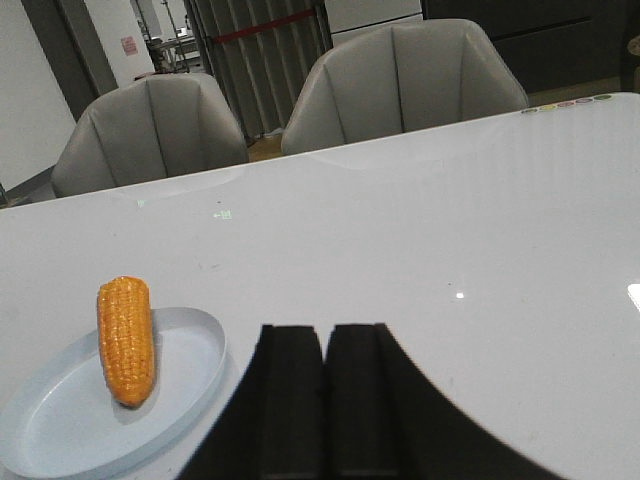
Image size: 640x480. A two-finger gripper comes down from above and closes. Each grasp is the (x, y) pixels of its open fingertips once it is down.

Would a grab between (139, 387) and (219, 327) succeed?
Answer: No

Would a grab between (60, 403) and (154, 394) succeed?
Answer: No

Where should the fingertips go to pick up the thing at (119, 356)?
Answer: [[93, 355], [165, 330]]

